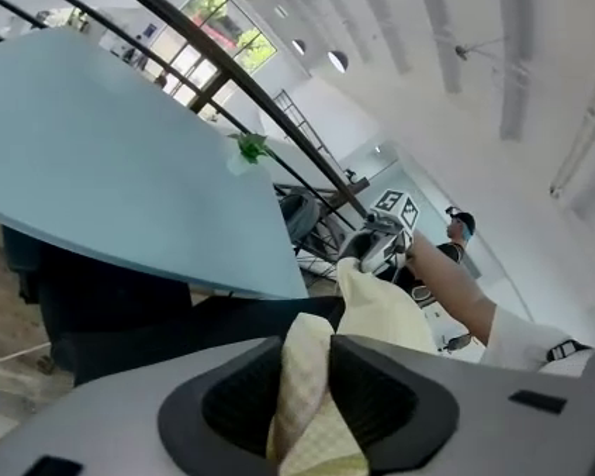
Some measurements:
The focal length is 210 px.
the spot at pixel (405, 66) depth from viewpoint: 3.88 metres.
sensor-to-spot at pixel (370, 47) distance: 4.35 metres.
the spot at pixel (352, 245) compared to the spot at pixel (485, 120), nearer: The spot at pixel (352, 245).
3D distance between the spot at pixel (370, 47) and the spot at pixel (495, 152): 4.25 metres.
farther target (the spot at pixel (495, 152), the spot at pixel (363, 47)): The spot at pixel (363, 47).
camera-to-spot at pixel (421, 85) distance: 3.83 metres.
